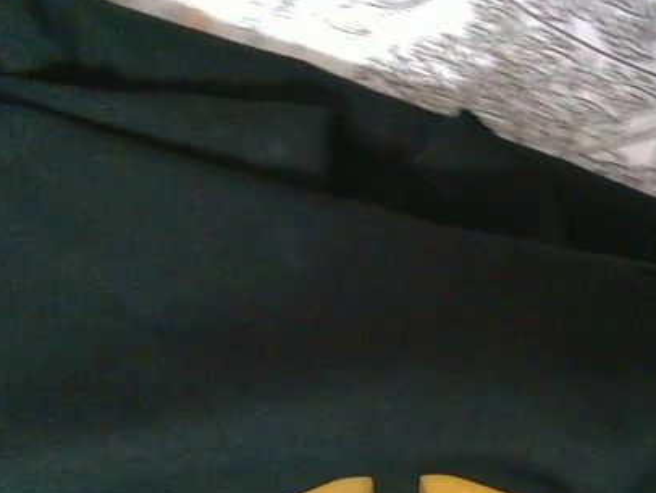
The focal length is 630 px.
Q1. Point (246, 89) further away than point (4, 58)? Answer yes or no.
A1. no

Q2. Point (411, 126) further away than point (105, 83)? Answer yes or no.
A2. no

Q3. What depth does the camera see point (123, 484) at?
A3. about 0.178m

Q4. How far away from the viewer does point (172, 118) sit?
A4. about 0.178m

